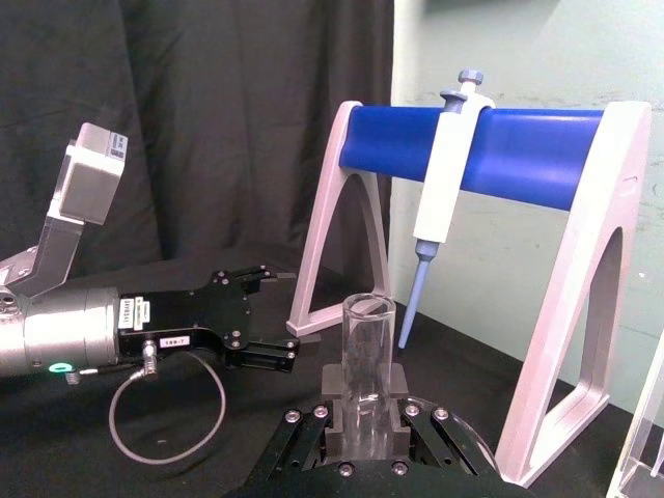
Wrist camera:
- the tube seen at (368, 352) range from camera: 13.8 centimeters.
- the point at (454, 193) vs the point at (194, 214) farther: The point at (194, 214).
- distance from camera to the point at (520, 325): 80.1 centimeters.
- closest to lens, the point at (95, 57) or the point at (75, 365): The point at (75, 365).
- the point at (533, 49) depth (from camera): 65.4 centimeters.
- the point at (628, 174) depth from viewpoint: 26.3 centimeters.
